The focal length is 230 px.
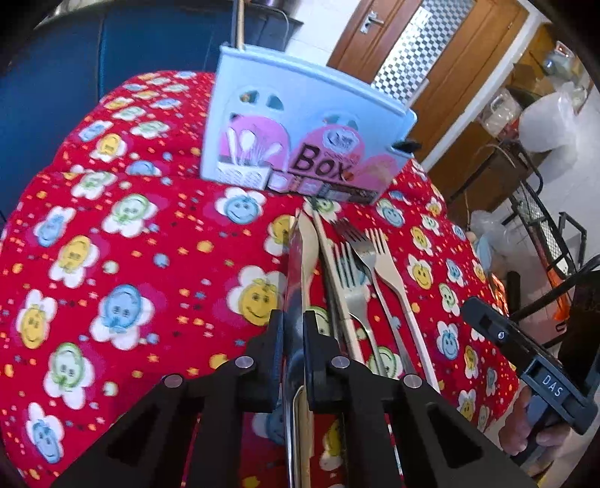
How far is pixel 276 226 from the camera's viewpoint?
17.4 cm

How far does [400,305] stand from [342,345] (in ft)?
0.230

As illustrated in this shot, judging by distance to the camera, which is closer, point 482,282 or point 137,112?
point 137,112

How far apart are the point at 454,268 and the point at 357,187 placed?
15.9cm

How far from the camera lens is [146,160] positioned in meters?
0.177

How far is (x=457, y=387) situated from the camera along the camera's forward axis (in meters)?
0.147

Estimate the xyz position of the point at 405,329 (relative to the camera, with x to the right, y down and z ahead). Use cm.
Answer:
(8.9, 5.8, 16.4)

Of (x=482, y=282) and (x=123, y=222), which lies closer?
(x=123, y=222)

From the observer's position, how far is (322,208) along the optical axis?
0.669 ft

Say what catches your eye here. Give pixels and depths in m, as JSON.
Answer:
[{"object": "shiny utensil", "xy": [294, 277], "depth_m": 0.135}]

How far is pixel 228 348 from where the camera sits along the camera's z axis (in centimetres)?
11.8

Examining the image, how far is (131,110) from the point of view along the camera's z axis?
18.9 centimetres

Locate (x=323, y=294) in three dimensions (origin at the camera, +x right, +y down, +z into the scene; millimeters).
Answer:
(20, 25, 157)

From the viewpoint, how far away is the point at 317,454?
9.8 cm

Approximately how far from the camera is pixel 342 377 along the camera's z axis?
2.83 inches

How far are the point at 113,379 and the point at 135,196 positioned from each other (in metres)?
0.129

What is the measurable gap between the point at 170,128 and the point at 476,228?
0.685m

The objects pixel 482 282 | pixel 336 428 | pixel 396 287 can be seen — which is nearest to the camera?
pixel 336 428
